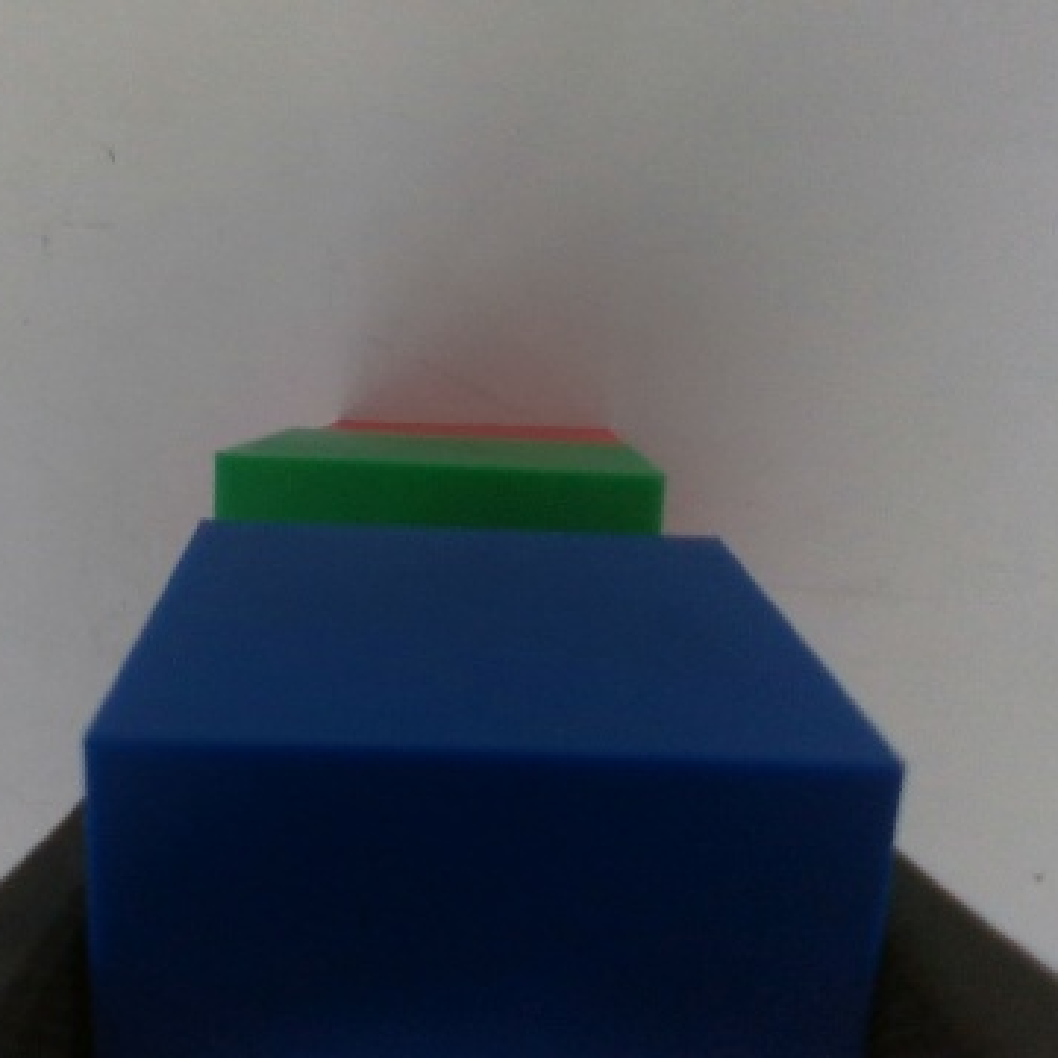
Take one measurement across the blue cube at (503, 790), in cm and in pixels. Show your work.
True span ~ 5.0 cm
Edge pixels: (89, 790), (897, 790)
Span in pixels = 897 - 89 = 808 px
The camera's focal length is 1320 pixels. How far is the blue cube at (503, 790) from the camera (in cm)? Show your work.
Distance from the camera = focal length * true span / span in pixels = 1320 * 5.0 / 808 = 8.2 cm
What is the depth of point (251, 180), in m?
0.237
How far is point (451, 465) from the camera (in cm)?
16.1
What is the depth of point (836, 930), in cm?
8.5
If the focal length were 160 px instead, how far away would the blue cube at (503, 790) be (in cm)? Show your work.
Distance from the camera = focal length * true span / span in pixels = 160 * 5.0 / 808 = 1.0 cm
